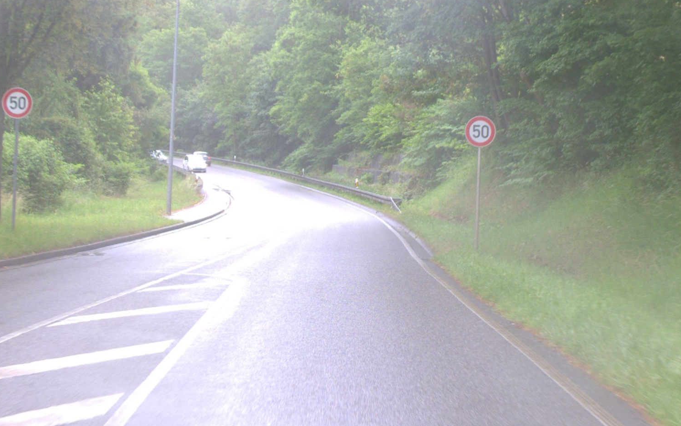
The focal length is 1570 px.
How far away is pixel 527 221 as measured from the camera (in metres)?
46.4

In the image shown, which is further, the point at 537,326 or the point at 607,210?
the point at 607,210

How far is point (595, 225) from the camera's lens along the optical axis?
3602 centimetres

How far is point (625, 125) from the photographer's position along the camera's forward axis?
42038mm

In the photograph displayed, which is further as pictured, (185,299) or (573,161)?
(573,161)

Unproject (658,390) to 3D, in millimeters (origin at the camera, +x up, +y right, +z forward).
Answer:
(-1192, 2149, 10592)

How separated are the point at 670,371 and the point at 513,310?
286 inches

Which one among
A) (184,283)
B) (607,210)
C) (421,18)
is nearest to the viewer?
(184,283)

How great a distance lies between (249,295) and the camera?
20.3m

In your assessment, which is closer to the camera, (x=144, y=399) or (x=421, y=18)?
(x=144, y=399)

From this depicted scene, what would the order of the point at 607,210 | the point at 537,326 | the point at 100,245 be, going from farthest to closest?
the point at 607,210 → the point at 100,245 → the point at 537,326

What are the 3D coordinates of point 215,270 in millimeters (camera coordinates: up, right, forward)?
(-940, -2067, 25908)

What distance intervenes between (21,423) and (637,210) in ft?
89.8

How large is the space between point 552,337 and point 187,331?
352 centimetres

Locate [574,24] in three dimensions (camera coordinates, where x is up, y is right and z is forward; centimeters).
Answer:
(527, 658, 4400)

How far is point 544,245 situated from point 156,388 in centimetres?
2589

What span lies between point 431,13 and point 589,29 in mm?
11090

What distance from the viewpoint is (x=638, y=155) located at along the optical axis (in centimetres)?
4211

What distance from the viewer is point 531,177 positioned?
2094 inches

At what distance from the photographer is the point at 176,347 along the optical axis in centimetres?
1366

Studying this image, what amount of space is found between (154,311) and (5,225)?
15.5 meters

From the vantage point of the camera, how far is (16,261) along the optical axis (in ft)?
85.3

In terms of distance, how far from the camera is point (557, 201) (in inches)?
1818
